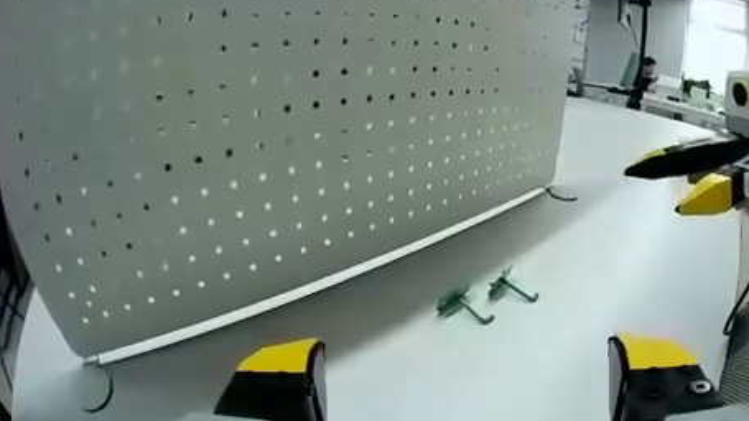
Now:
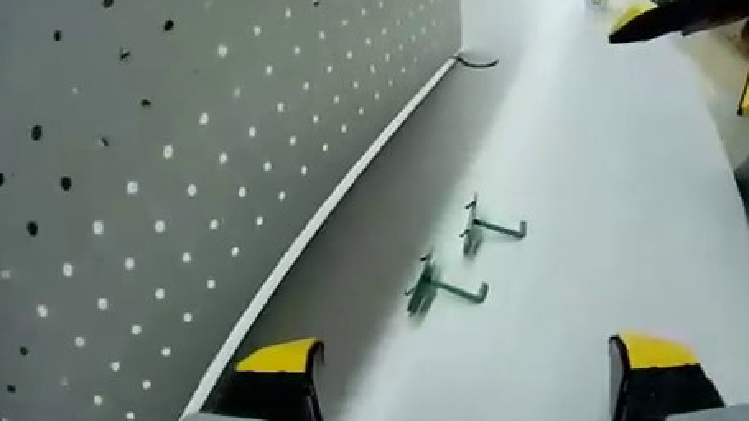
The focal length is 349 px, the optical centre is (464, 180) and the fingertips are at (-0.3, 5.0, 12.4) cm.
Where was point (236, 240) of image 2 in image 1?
[306, 244]
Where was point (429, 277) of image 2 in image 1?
[460, 299]
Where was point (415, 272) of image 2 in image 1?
[453, 295]
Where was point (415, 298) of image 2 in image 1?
[445, 305]
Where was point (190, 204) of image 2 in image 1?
[290, 205]
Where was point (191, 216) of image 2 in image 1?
[287, 212]
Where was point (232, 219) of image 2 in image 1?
[311, 231]
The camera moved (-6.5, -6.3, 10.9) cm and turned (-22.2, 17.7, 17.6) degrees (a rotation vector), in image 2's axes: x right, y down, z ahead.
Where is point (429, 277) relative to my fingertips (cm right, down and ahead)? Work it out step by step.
In image 1: (460, 299)
Lens distortion: small
Corrected for the turn = (460, 299) rotated by (22.2, -17.7, -17.6) degrees = (368, 175)
Disparity in y = 175 - 277 = -102 px
Pixels from centre = 175 - 180 = -5 px
Depth = (focal length × move down - pixels from centre × move ahead) / disparity = (349 × (-6.3) - (-5) × 10.9) / (-102) = (-2198.7 - (-54.5)) / (-102) = -2144.2 / (-102) = 21.0 cm
Right of the camera ≈ -2.2 cm
Down from the camera ≈ 6.1 cm
From the fingertips = (right, down, depth) - fingertips = (-2.2, 6.1, 21.0) - (-0.3, 5.0, 12.4) = (-1.9, 1.1, 8.6) cm
Is that point where the fingertips would close? no
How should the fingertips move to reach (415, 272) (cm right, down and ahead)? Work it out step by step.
In image 1: (453, 295)
Lens distortion: small
Corrected for the turn = (453, 295) rotated by (22.2, -17.7, -17.6) degrees = (360, 174)
Disparity in y = 174 - 272 = -98 px
Pixels from centre = 174 - 180 = -6 px
Depth = (focal length × move down - pixels from centre × move ahead) / disparity = (349 × (-6.3) - (-6) × 10.9) / (-98) = (-2198.7 - (-65.4)) / (-98) = -2133.3 / (-98) = 21.8 cm
Right of the camera ≈ -3.1 cm
Down from the camera ≈ 5.9 cm
From the fingertips = (right, down, depth) - fingertips = (-3.1, 5.9, 21.8) - (-0.3, 5.0, 12.4) = (-2.8, 0.9, 9.4) cm
Is that point where the fingertips would close? no
